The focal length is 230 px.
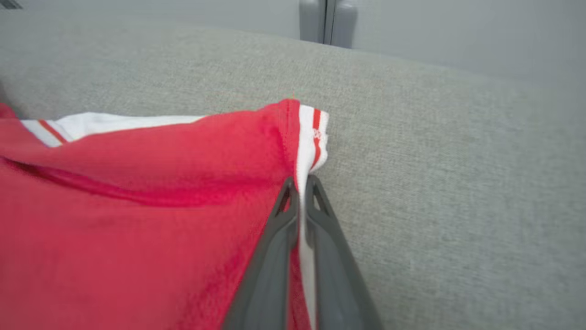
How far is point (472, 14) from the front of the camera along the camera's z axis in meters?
0.345

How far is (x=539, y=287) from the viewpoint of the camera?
120 mm

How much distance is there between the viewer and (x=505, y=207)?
0.462 feet

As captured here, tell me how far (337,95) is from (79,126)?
20.0cm

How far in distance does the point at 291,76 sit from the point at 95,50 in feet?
0.674

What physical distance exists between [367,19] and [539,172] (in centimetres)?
36.9

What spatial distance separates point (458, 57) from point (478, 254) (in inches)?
17.00

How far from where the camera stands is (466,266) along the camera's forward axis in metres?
0.126

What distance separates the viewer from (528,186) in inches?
5.80

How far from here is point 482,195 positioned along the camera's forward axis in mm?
145

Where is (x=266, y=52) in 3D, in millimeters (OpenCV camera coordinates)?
(-25, -102, 208)

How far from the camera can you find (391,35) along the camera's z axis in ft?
1.368

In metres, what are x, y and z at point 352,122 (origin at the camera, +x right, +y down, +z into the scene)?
(0.045, -0.031, 0.172)

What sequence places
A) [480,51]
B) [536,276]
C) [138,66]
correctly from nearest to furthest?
[536,276] → [138,66] → [480,51]

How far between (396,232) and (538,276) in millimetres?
84

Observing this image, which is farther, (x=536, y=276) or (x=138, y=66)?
(x=138, y=66)

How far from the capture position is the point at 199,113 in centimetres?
17.5

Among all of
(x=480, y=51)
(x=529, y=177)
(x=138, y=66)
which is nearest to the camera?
(x=529, y=177)

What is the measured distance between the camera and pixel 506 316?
11.5 cm

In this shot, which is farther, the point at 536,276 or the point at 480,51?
the point at 480,51

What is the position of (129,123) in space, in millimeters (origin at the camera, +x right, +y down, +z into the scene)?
(-120, -30, 163)

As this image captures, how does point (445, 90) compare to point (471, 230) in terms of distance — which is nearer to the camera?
point (471, 230)

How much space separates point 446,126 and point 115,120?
0.251m
